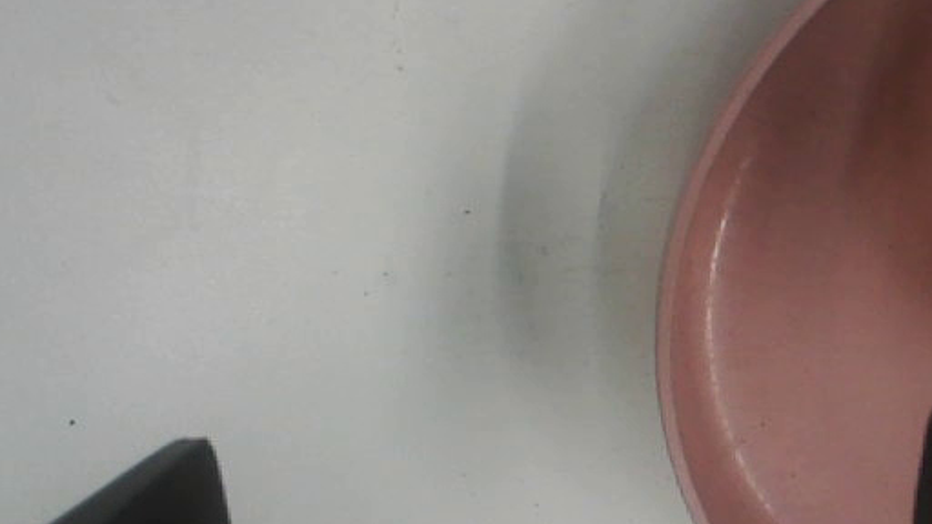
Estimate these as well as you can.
left or right from the gripper to the pink plate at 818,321 = Right.
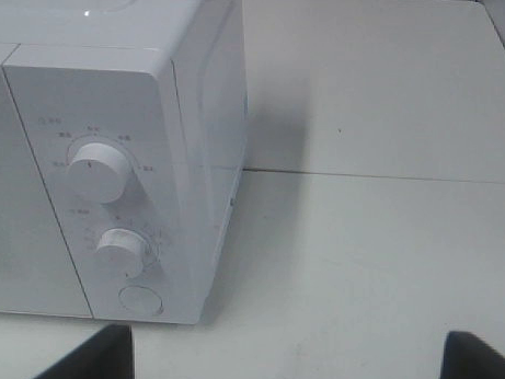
left or right from the gripper to the round white timer knob at 99,172 = Left.
